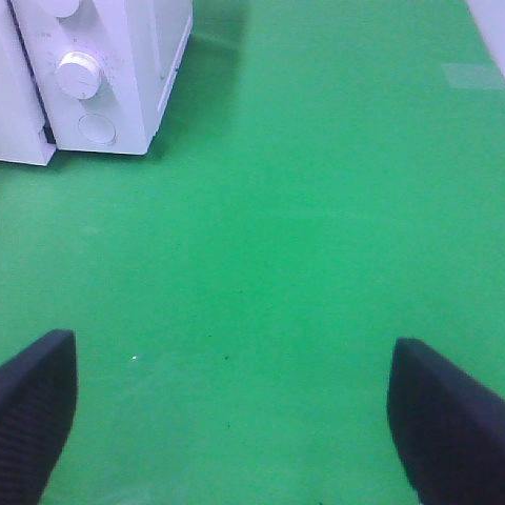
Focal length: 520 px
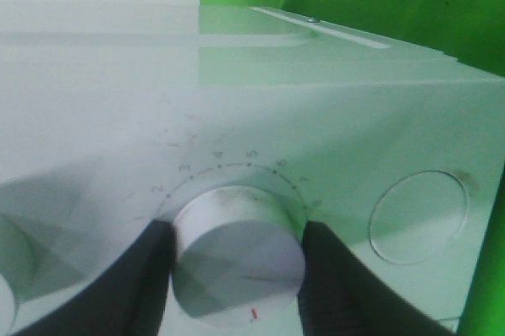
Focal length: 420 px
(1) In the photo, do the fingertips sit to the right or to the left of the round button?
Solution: left
